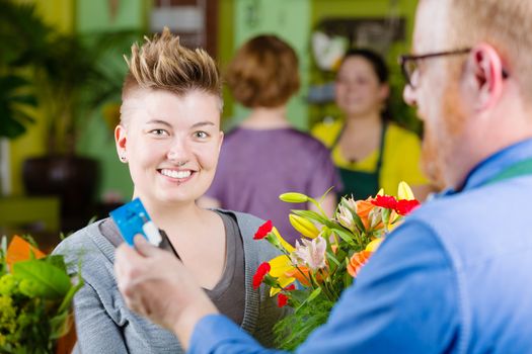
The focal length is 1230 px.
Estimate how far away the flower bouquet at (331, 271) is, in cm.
166.2
